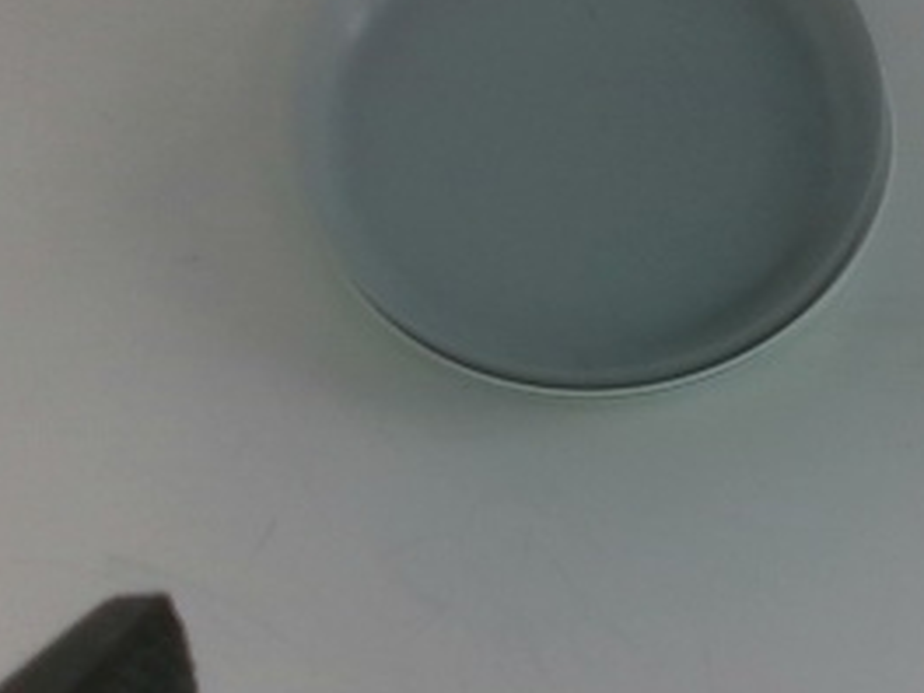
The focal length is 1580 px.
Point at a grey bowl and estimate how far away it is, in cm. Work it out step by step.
Position in the image: (596, 117)
Edge pixels: (302, 122), (887, 122)
Size in pixels = 887 - 302 = 585 px
Physical size ≈ 19.0 cm
Distance from the camera = focal length × physical size / size in pixels = 1580 × 19.0 / 585 = 51.3 cm
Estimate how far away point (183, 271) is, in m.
0.516
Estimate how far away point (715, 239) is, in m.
0.505
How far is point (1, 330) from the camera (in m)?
0.506
